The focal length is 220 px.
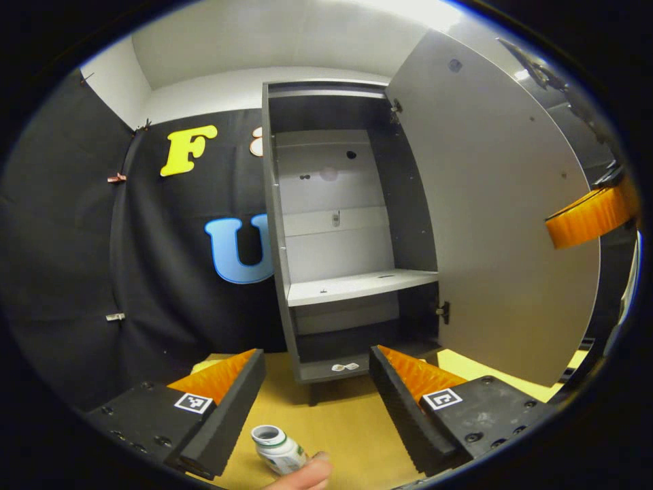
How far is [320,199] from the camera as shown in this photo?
28.52 inches

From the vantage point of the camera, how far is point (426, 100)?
349 mm

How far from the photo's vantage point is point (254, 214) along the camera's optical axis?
2.864ft

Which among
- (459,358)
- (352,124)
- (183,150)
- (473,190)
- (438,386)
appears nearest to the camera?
(438,386)

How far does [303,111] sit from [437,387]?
765mm

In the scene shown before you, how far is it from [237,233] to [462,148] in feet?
2.74

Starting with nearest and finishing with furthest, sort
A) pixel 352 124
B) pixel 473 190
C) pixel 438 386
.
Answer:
1. pixel 438 386
2. pixel 473 190
3. pixel 352 124

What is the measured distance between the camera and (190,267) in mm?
786

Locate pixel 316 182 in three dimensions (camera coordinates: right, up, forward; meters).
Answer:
(-0.032, 0.248, 0.727)

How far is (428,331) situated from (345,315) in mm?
281

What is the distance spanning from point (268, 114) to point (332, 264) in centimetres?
54.4

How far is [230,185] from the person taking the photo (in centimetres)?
86.6

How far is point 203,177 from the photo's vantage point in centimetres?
83.6

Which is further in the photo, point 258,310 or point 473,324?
point 258,310

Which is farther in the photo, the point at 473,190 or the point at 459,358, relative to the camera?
the point at 459,358

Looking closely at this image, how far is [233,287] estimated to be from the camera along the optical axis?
82.1 cm

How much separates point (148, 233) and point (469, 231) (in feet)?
3.75

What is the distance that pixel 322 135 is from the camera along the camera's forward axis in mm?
744

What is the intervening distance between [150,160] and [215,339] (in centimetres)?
105.8

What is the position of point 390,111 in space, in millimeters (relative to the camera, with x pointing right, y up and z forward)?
(203, 464, 531)

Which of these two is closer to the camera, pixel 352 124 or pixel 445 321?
pixel 445 321

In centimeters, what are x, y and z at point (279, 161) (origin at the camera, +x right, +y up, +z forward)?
(-16.2, 33.9, 71.2)

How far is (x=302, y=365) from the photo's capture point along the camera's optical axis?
0.45 metres
